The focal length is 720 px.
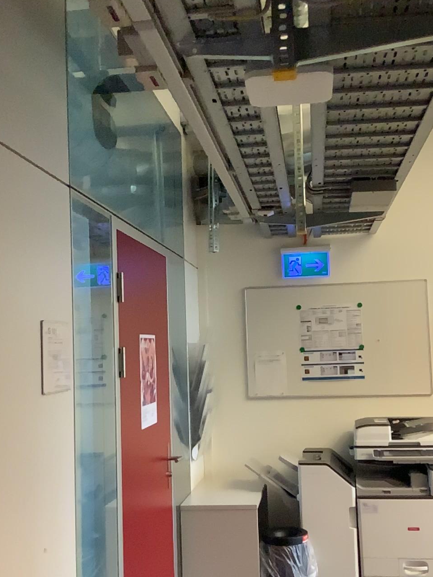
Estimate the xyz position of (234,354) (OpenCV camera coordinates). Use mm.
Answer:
(123, 440, 4776)

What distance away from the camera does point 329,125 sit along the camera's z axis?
7.97 ft

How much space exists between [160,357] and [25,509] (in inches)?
66.4

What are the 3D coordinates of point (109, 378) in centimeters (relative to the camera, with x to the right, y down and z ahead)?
(-42, 36, 287)

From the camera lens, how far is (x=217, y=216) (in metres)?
4.79

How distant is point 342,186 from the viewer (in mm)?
3487

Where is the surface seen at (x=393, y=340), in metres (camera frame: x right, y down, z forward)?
(1.15, 0.34, 4.64)

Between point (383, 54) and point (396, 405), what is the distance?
10.6 feet

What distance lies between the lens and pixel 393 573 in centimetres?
387

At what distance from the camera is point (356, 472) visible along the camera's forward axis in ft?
13.4

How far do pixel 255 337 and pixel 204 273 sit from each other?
55 centimetres

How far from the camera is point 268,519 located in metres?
3.95

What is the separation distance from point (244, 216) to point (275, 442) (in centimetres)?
158

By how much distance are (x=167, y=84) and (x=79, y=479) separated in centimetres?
147

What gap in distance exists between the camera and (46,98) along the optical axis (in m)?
2.25

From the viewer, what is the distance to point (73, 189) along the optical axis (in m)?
2.57

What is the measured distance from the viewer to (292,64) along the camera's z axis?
1708 mm

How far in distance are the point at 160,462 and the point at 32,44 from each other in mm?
2034
